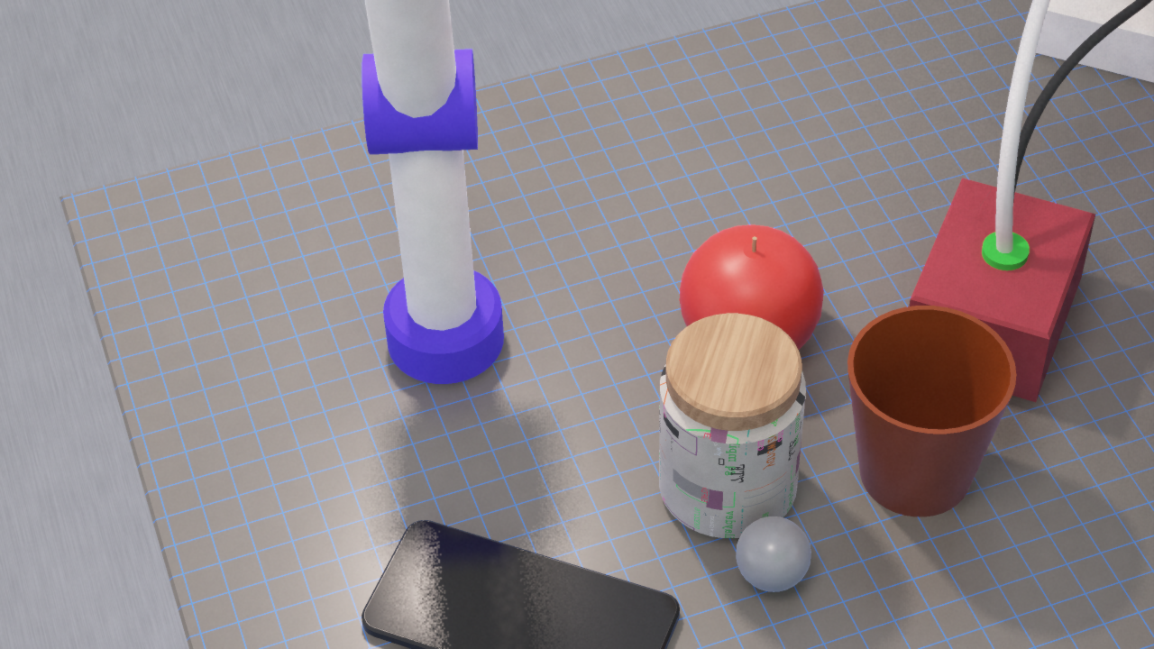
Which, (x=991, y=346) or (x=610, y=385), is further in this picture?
(x=610, y=385)

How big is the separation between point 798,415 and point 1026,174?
320 millimetres

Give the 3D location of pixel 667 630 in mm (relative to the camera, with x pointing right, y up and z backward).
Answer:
(47, -160, -1142)

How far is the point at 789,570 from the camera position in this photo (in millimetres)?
1141

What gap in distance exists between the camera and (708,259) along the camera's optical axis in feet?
4.040

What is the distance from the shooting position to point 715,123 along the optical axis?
55.24 inches

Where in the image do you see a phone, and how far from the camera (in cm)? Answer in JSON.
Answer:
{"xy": [507, 598], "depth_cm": 115.7}

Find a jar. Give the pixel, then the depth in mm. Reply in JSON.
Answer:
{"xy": [730, 424], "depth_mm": 1112}

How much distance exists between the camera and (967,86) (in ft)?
4.658

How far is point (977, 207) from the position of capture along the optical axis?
1.267 meters

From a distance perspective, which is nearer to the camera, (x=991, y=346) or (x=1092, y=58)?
(x=991, y=346)

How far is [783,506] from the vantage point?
118.1cm

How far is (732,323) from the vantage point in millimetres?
1147

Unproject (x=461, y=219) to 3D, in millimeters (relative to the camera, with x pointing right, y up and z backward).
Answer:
(-63, 57, -1190)

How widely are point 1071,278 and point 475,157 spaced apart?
386 millimetres

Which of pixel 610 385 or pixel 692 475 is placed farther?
pixel 610 385

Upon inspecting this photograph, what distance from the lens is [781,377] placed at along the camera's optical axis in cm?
112.2

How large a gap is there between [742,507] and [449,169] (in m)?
0.238

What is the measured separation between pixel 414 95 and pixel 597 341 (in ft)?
0.803
